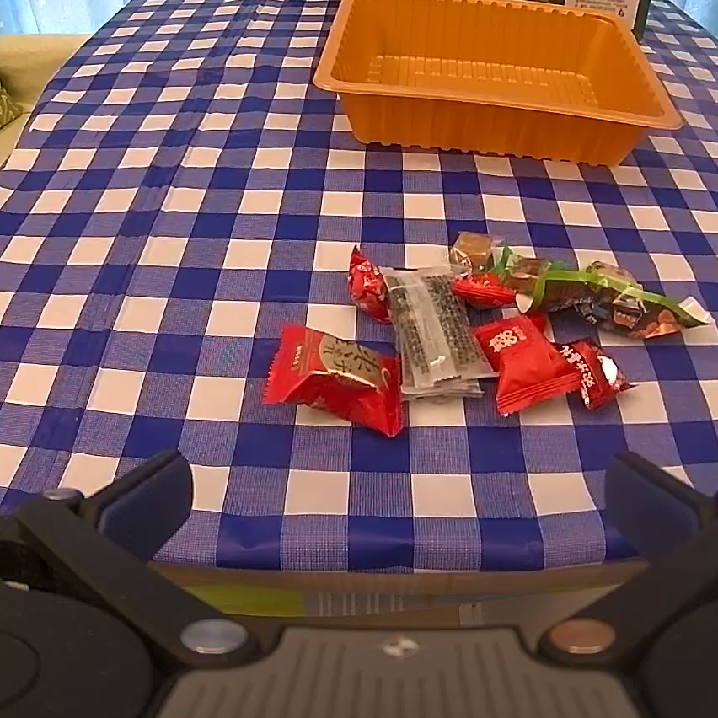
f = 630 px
The snacks at (467,330) measures 40 millimeters across.
The orange tray at (496,75) and the table at (97,242) sit about 396 millimeters from each other.
